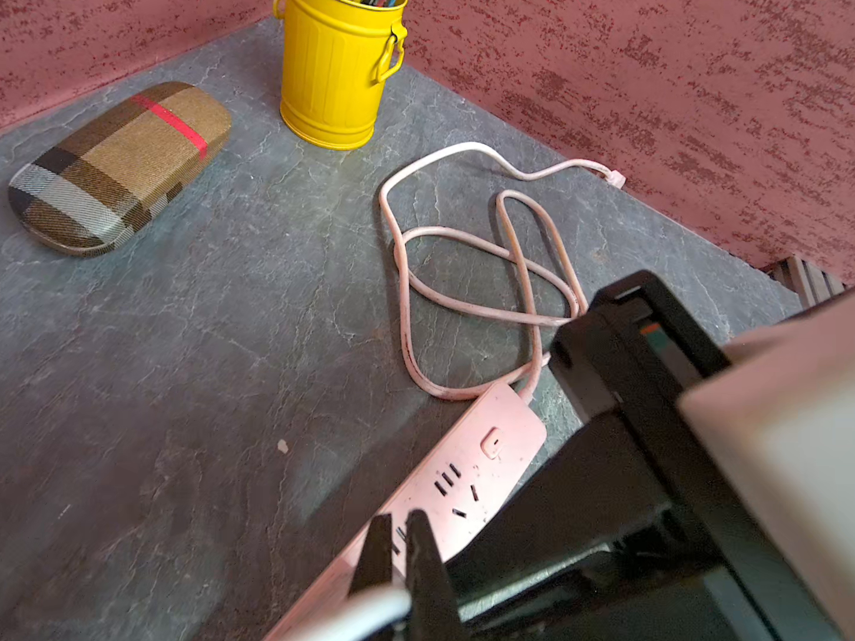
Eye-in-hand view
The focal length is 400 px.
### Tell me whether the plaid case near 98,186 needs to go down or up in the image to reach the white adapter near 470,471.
down

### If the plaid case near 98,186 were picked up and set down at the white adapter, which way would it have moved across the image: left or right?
right

